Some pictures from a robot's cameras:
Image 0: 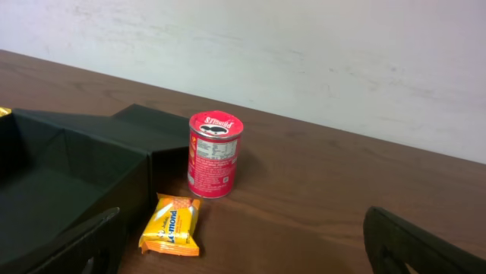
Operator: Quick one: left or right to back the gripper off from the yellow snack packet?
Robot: right
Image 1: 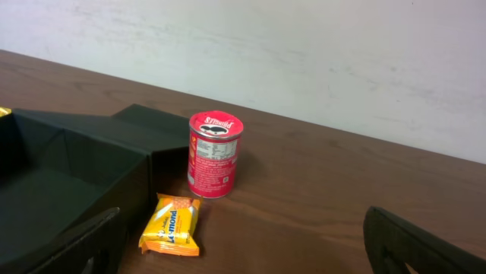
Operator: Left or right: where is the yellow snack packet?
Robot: left
